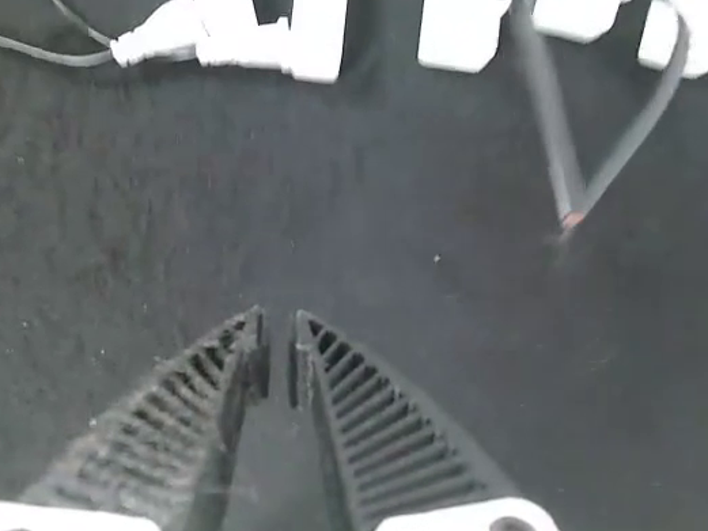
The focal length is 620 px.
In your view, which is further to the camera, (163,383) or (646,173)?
(646,173)

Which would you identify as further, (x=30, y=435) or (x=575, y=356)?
(x=575, y=356)

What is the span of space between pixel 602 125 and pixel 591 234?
0.05 meters

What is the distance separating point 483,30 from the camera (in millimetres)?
252

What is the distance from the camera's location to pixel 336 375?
0.11 metres

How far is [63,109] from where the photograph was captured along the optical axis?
0.25m

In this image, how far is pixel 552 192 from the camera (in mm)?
267

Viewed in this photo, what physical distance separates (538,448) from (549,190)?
0.360ft

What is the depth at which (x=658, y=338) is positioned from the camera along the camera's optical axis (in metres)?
0.28

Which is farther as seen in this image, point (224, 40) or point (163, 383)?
point (224, 40)

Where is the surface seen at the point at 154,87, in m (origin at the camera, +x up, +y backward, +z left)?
(0.074, -0.252, 0.083)

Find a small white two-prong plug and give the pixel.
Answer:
[159, 42]

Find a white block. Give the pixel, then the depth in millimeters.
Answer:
[246,49], 247 millimeters

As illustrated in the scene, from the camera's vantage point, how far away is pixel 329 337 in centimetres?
12.3

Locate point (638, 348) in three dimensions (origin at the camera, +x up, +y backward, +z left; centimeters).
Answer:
(-3.5, -27.4, -12.1)

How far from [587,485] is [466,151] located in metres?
0.15

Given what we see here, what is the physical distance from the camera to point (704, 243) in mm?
270

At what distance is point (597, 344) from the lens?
272 mm

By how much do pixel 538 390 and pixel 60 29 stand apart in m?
0.25
